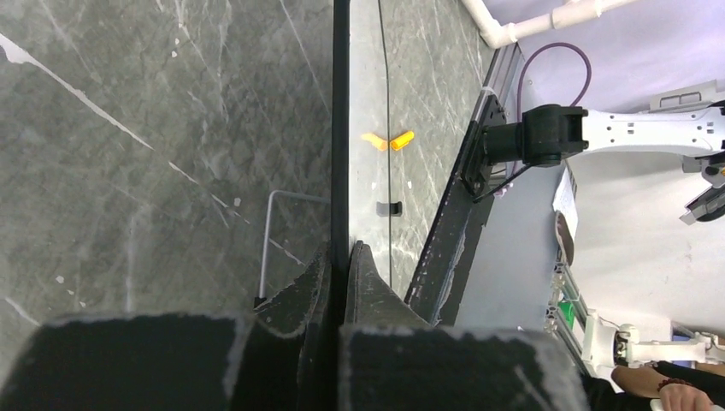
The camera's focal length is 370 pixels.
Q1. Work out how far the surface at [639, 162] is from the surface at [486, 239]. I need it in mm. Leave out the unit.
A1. 792

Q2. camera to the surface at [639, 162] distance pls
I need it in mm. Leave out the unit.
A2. 1097

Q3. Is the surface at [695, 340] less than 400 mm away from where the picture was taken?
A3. No.

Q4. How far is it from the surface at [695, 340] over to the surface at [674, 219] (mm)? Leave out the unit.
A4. 435

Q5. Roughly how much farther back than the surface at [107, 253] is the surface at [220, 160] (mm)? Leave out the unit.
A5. 58

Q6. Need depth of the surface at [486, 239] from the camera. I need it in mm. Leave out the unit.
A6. 639

